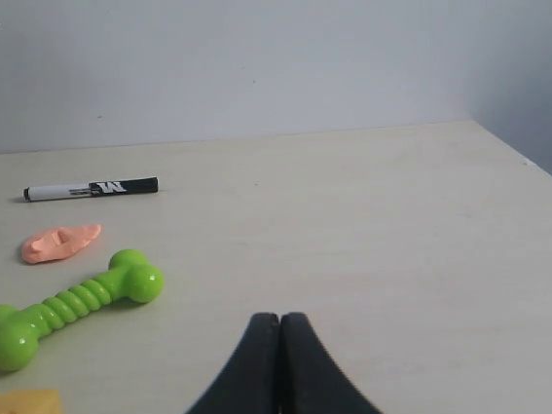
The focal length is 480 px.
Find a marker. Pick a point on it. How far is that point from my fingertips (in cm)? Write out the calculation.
Where the fingertips would meet: pixel (281, 349), depth ≈ 12.0 cm
Marker: pixel (92, 188), depth ≈ 55.1 cm
Forward = object depth - fingertip depth = 55.1 - 12.0 = 43.1 cm
Right of the fingertips ≈ -20.9 cm
Down from the fingertips ≈ -6.4 cm
Straight-line distance = √(forward² + right² + down²) = √(43.1² + (-20.9)² + (-6.4)²) = 48.3 cm
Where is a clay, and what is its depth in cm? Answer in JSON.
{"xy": [60, 243], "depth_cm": 46.5}
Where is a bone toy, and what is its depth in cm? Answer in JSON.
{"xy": [73, 307], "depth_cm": 37.1}
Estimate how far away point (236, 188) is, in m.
0.572
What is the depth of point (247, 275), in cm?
43.1
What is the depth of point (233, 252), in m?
0.460
